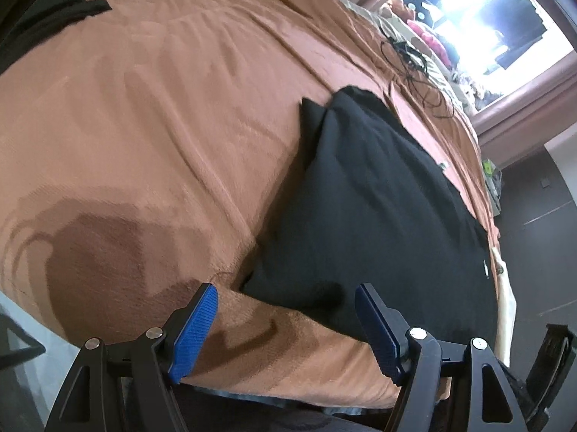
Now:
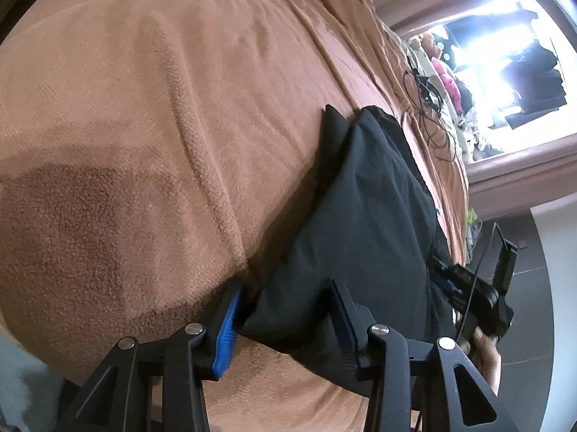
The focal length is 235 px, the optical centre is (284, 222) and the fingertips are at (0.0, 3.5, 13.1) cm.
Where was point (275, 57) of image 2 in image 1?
[245, 72]
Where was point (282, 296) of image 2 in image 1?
[275, 266]
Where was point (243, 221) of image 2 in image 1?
[245, 210]
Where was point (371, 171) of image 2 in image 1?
[351, 146]
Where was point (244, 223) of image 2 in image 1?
[246, 211]
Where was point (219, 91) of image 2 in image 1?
[203, 116]
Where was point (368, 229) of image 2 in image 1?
[357, 199]
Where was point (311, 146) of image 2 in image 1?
[293, 137]
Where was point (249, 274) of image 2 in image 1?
[258, 247]
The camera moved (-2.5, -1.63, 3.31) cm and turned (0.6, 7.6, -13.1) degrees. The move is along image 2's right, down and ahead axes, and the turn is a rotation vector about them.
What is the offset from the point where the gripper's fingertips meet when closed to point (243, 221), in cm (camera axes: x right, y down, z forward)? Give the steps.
Same point in image 1: (245, 210)
Lens distortion: small
Corrected for the turn = (245, 210) rotated by (-0.6, -7.6, 13.1) degrees = (216, 200)
Disparity in x = 216 - 243 = -27 px
Pixels from centre = 216 - 284 = -68 px
Depth = (focal length · move right - pixels from centre · move ahead) / disparity = (235 · (-2.5) - (-68) · 3.31) / (-27) = (-587.5 - (-225.08)) / (-27) = -362.42 / (-27) = 13.4 cm
Right of the camera = (x - centre x) · depth / focal length = (243 - 284) · 13.4 / 235 = -2.3 cm
Down from the camera = (y - centre y) · depth / focal length = (221 - 222) · 13.4 / 235 = -0.1 cm
From the fingertips = (right, down, depth) - fingertips = (-2.3, -0.1, 13.4) - (0.0, 3.5, 13.1) = (-2.3, -3.6, 0.3) cm
Between the fingers? no
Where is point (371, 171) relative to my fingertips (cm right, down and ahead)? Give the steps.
Same point in image 1: (351, 146)
Lens distortion: small
Corrected for the turn = (351, 146) rotated by (-0.6, -7.6, 13.1) degrees = (333, 164)
Disparity in x = 333 - 371 = -38 px
Pixels from centre = 333 - 284 = 49 px
Depth = (focal length · move right - pixels from centre · move ahead) / disparity = (235 · (-2.5) - 49 · 3.31) / (-38) = (-587.5 - 162.19) / (-38) = -749.69 / (-38) = 19.7 cm
Right of the camera ≈ 7.8 cm
Down from the camera ≈ -4.6 cm
From the fingertips = (right, down, depth) - fingertips = (7.8, -4.6, 19.7) - (0.0, 3.5, 13.1) = (7.8, -8.1, 6.6) cm
Between the fingers? no
